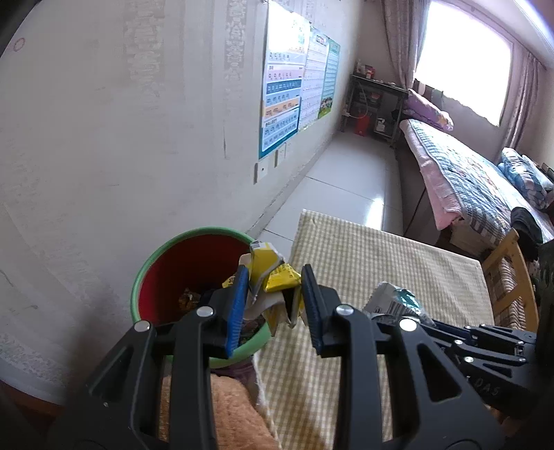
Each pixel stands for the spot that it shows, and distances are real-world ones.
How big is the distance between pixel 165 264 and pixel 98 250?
0.139m

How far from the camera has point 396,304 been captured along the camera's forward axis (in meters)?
0.153

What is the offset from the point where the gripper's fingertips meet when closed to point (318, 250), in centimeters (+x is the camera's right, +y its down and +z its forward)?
(8.2, 2.9, 27.0)

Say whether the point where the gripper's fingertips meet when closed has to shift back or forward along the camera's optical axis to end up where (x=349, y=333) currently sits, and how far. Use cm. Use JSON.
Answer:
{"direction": "back", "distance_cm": 6.6}

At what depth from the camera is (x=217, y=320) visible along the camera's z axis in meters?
0.076

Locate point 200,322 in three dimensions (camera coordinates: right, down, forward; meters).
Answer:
(-0.028, 0.040, 0.070)

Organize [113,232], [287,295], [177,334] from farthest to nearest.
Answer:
[113,232] > [287,295] > [177,334]

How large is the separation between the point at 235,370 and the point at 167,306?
0.217m

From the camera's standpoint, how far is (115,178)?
0.931 feet

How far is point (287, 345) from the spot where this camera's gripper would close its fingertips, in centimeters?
19.8

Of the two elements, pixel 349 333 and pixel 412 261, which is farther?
pixel 412 261

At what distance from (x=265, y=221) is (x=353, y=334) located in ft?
3.237

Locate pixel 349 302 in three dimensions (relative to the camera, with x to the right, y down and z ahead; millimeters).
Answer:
(124, 141, 321)

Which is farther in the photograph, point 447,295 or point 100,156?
point 447,295

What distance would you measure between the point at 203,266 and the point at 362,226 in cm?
35.7

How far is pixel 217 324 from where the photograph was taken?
2.91 inches

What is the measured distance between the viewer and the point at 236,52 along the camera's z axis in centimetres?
40.9

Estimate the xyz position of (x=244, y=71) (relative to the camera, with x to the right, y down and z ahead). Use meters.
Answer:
(-0.085, -0.394, 0.473)

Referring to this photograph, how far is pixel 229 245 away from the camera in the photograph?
1.249 feet

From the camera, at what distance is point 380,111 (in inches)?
86.10

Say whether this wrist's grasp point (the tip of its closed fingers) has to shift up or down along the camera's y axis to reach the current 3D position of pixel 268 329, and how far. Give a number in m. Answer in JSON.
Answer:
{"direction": "down", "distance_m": 0.115}

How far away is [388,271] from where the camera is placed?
371 mm

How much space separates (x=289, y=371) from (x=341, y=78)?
2014mm

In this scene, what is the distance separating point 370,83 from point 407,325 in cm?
274.8

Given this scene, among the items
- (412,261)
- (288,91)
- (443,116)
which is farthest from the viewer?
(443,116)

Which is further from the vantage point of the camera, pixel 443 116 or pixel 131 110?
pixel 443 116

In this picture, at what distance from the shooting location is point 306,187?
135.3 cm
